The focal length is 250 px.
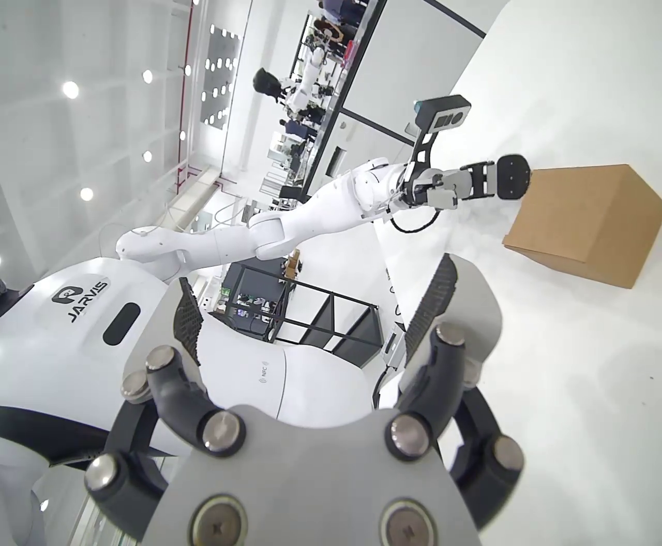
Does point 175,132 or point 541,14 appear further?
point 175,132

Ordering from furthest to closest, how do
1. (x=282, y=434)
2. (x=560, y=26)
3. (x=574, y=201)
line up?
1. (x=560, y=26)
2. (x=574, y=201)
3. (x=282, y=434)

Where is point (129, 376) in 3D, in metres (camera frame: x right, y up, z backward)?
(-0.061, -0.037, -0.075)

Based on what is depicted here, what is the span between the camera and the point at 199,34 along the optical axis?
16.374 ft

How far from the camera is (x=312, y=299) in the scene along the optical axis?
374.9cm

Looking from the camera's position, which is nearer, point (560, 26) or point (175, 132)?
point (560, 26)

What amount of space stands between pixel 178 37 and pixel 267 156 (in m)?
2.895

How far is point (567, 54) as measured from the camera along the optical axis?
311 mm

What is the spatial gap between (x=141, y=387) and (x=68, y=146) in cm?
519.8

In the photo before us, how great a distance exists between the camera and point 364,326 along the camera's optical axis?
2028mm

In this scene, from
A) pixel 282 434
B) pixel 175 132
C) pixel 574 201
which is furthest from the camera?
pixel 175 132

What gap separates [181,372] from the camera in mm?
74

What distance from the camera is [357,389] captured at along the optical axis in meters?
0.471

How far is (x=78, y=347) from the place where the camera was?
27.7 centimetres

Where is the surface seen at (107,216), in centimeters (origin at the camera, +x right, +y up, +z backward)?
(-400.1, 79.1, -442.1)

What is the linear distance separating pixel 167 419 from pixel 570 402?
33.0 cm

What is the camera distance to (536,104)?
347mm

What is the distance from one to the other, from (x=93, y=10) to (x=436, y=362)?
220.84 inches

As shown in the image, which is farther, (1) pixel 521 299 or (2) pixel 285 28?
(2) pixel 285 28

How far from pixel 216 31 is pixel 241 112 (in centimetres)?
164.7

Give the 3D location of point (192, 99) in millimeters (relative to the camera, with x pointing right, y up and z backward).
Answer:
(-3040, 3712, -5562)

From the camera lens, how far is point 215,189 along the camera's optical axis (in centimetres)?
612.2

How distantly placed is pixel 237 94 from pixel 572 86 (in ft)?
22.701
